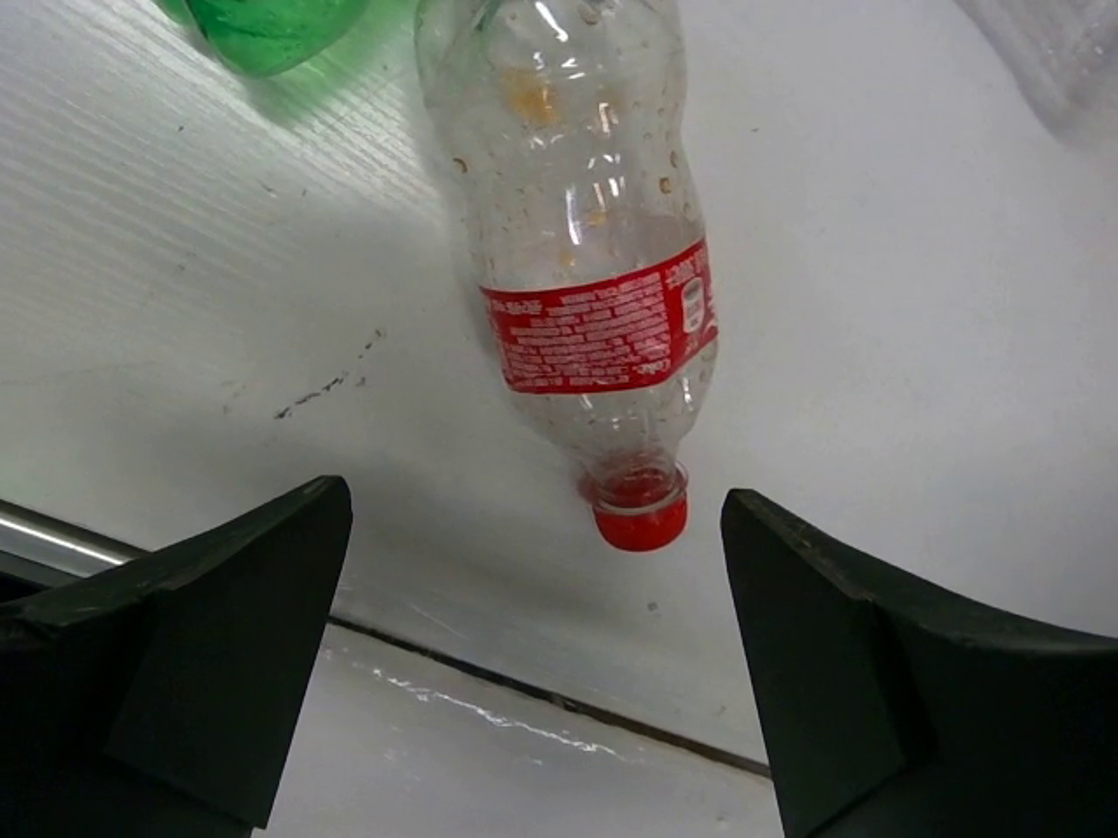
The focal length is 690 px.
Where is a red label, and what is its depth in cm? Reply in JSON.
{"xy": [622, 332], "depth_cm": 16.7}
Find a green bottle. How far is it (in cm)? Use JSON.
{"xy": [262, 35], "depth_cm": 14.3}
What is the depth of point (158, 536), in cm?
19.9
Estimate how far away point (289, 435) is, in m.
0.202
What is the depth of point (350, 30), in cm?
17.9
